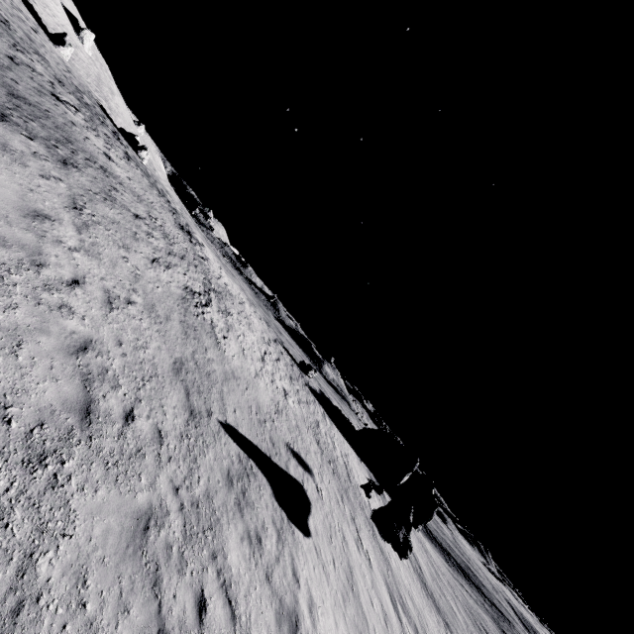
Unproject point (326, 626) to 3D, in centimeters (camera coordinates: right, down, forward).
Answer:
(30, 1003, 1027)

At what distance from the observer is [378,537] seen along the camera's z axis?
25.8 m

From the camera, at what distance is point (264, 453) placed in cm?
1383

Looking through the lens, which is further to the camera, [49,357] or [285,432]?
[285,432]

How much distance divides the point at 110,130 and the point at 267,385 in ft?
77.1

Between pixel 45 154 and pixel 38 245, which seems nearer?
pixel 38 245

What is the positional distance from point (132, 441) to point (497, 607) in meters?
111

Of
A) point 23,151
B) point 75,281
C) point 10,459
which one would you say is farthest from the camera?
point 23,151

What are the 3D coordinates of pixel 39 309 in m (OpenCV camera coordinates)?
(-5.94, -0.16, 6.78)

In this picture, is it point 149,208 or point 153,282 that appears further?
point 149,208

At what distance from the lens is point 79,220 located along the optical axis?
34.2ft

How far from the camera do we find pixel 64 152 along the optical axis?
12375mm

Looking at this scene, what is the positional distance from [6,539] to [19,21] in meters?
31.8

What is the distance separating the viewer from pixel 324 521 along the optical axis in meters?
15.8

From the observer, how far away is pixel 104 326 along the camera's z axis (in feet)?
28.0

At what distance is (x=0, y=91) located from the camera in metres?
10.6

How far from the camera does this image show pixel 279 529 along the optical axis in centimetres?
1102

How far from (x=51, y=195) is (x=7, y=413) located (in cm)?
773

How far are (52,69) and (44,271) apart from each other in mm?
21058

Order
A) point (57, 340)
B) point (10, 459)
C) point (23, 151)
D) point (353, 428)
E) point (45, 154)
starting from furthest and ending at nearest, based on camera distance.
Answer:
point (353, 428), point (45, 154), point (23, 151), point (57, 340), point (10, 459)

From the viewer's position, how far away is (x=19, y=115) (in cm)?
1079

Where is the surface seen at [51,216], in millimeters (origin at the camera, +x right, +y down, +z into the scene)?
(-7624, -2882, 9086)

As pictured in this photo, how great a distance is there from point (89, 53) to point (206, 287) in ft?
224
